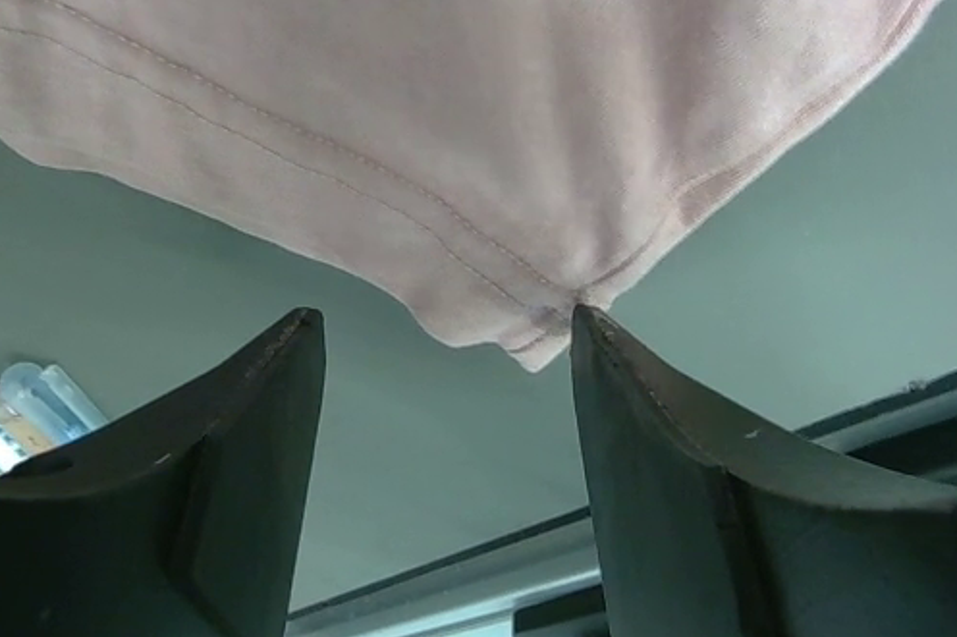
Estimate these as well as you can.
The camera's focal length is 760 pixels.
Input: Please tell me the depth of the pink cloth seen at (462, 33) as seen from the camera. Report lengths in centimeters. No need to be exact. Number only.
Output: 11
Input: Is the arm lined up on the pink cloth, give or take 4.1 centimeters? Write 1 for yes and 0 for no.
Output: 0
